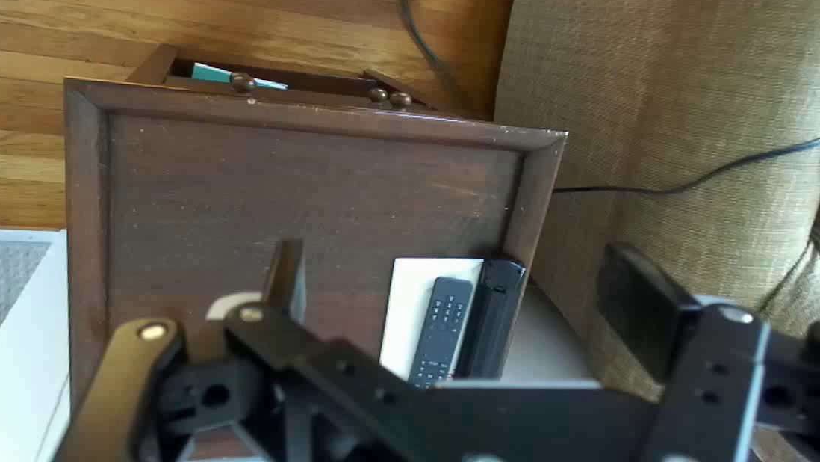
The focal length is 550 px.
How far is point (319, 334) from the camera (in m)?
0.623
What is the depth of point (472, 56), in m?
1.280
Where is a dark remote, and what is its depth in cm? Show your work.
Position in the image: (442, 327)
Edges: (421, 327), (460, 338)
Span in the image = √((460 - 421)² + (338 - 327)²) = 41 px
True span ≈ 4.8 cm
Depth = focal length × true span / span in the image = 550 × 4.8 / 41 = 64.4 cm
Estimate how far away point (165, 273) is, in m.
0.565
